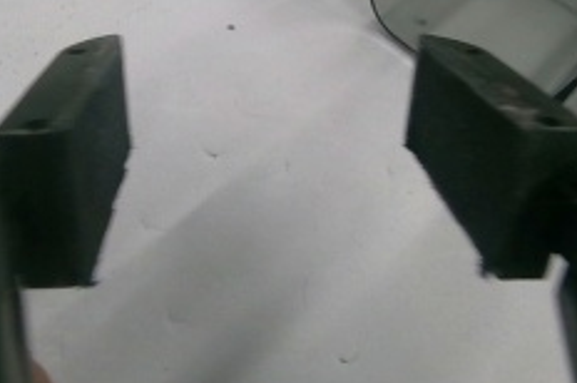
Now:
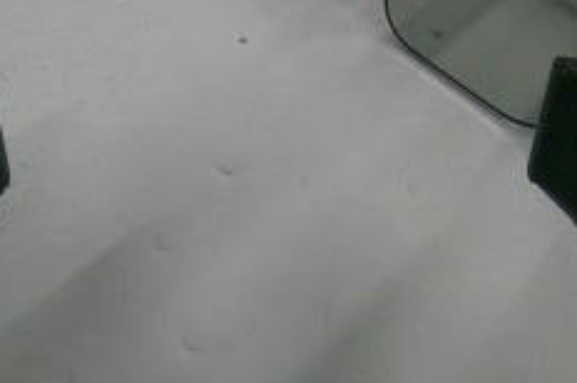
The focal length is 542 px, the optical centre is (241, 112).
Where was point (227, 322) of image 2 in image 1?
[211, 295]
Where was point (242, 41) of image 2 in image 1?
[230, 27]
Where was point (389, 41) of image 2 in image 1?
[373, 28]
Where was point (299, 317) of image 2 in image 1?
[279, 291]
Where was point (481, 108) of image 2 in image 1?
hidden
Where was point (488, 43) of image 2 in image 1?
[467, 32]
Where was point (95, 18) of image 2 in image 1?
[88, 5]
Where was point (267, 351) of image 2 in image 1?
[248, 323]
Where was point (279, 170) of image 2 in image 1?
[264, 153]
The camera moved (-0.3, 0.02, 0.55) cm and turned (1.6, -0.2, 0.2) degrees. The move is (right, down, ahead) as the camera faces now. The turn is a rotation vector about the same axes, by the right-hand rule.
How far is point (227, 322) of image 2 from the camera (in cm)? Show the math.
In image 1: (211, 295)
Lens distortion: small
Corrected for the turn = (211, 295) rotated by (-1.6, 0.2, -0.2) degrees = (213, 312)
Parallax in x = 213 - 227 = -14 px
Pixels from centre = 213 - 241 = -28 px
Depth = (focal length · move right - pixels from centre · move ahead) / parallax = (542 · (-0.3) - (-28) · 0.55) / (-14) = (-162.6 - (-15.4)) / (-14) = -147.2 / (-14) = 10.5 cm
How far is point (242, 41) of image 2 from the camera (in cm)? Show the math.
In image 1: (230, 27)
Lens distortion: small
Corrected for the turn = (230, 27) rotated by (-1.6, 0.2, -0.2) degrees = (232, 42)
Parallax in x = 232 - 242 = -10 px
Pixels from centre = 232 - 241 = -9 px
Depth = (focal length · move right - pixels from centre · move ahead) / parallax = (542 · (-0.3) - (-9) · 0.55) / (-10) = (-162.6 - (-4.95)) / (-10) = -157.65 / (-10) = 15.8 cm
